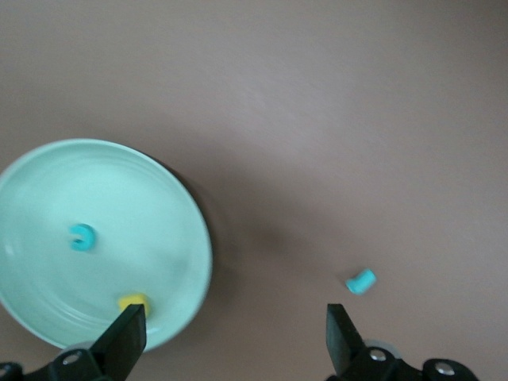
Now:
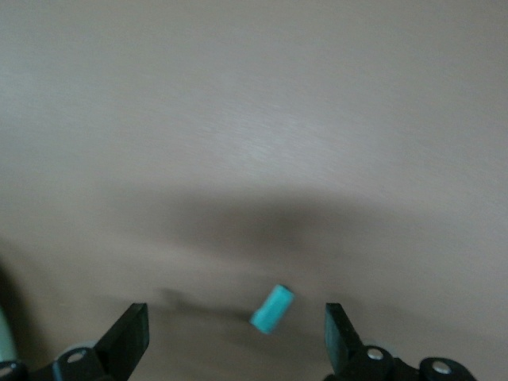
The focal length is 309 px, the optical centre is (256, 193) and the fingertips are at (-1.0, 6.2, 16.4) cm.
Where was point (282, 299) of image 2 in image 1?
[370, 277]
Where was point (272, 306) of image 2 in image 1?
[363, 280]
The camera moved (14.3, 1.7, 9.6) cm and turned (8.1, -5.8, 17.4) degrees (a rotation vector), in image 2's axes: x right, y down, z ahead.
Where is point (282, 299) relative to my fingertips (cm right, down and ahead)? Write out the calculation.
In image 1: (370, 277)
Lens distortion: small
Corrected for the turn = (370, 277) rotated by (-8.1, 5.8, -17.4) degrees = (442, 283)
Disparity in x = 442 - 282 = 160 px
Pixels from centre = 442 - 256 = 186 px
Depth = (focal length * move right - pixels from centre * move ahead) / disparity = (309 * 14.3 - 186 * 9.6) / 160 = (4418.7 - 1785.6) / 160 = 2633.1 / 160 = 16.5 cm
Right of the camera = (x - centre x) * depth / focal length = (282 - 256) * 16.5 / 309 = 1.4 cm
Down from the camera = (y - centre y) * depth / focal length = (299 - 193) * 16.5 / 309 = 5.7 cm
From the fingertips = (right, down, depth) - fingertips = (1.4, 5.7, 16.5) - (-1.0, 6.2, 16.4) = (2.4, -0.5, 0.1) cm
Between the fingers? maybe
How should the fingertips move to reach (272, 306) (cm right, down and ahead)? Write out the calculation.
In image 1: (363, 280)
Lens distortion: small
Corrected for the turn = (363, 280) rotated by (-8.1, 5.8, -17.4) degrees = (435, 289)
Disparity in x = 435 - 272 = 163 px
Pixels from centre = 435 - 256 = 179 px
Depth = (focal length * move right - pixels from centre * move ahead) / disparity = (309 * 14.3 - 179 * 9.6) / 163 = (4418.7 - 1718.4) / 163 = 2700.3 / 163 = 16.6 cm
Right of the camera = (x - centre x) * depth / focal length = (272 - 256) * 16.6 / 309 = 0.9 cm
Down from the camera = (y - centre y) * depth / focal length = (306 - 193) * 16.6 / 309 = 6.1 cm
From the fingertips = (right, down, depth) - fingertips = (0.9, 6.1, 16.6) - (-1.0, 6.2, 16.4) = (1.9, -0.1, 0.2) cm
Between the fingers? yes
